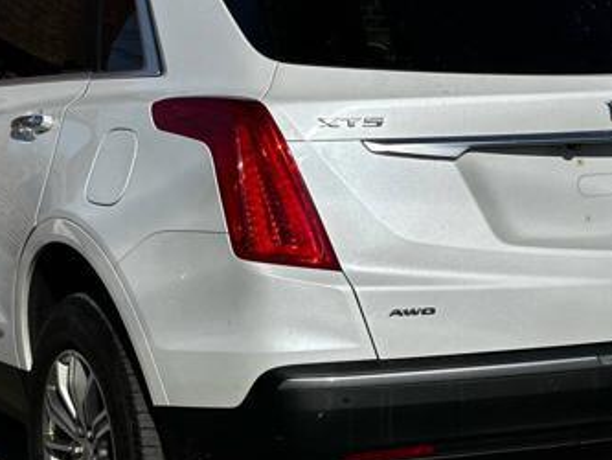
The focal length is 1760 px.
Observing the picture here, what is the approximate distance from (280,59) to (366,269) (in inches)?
20.7

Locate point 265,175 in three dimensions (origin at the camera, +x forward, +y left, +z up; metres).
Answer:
(3.80, 0.09, 0.12)

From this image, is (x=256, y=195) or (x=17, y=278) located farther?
(x=17, y=278)

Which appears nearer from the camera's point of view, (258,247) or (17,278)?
(258,247)

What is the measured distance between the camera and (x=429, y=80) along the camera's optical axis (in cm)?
392

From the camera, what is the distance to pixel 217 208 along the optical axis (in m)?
3.83

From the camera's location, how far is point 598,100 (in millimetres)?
3976

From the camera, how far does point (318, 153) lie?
3.81m

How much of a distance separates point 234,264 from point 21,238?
1085 millimetres

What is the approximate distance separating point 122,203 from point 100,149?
24 centimetres

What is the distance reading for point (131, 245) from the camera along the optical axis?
407cm

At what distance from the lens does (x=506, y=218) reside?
391cm

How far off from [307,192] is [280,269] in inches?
7.0

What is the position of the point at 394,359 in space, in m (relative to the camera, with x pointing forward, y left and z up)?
(3.78, -0.19, -0.28)

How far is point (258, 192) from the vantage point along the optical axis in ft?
12.4

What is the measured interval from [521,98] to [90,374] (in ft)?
4.17

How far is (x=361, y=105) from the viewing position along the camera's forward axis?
3834 mm

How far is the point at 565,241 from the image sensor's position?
3.95 m

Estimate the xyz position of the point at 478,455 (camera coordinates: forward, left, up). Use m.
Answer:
(3.85, -0.38, -0.50)

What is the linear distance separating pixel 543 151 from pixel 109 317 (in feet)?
3.68
